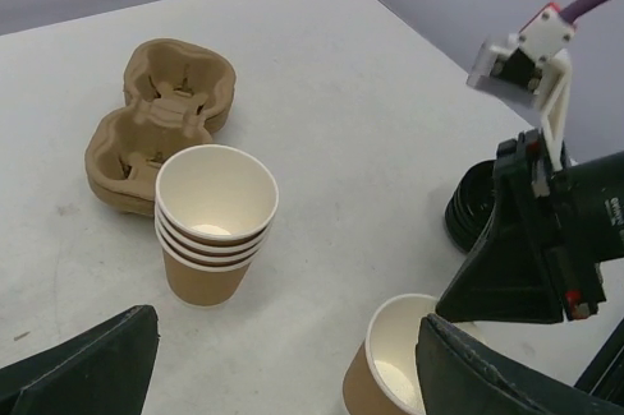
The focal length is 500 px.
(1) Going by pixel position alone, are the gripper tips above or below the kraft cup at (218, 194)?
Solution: Below.
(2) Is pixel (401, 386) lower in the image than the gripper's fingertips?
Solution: Yes.
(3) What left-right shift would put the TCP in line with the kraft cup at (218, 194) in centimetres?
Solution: 6.6 cm to the left.
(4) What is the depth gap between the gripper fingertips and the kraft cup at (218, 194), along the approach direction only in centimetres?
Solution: About 21.9 cm.
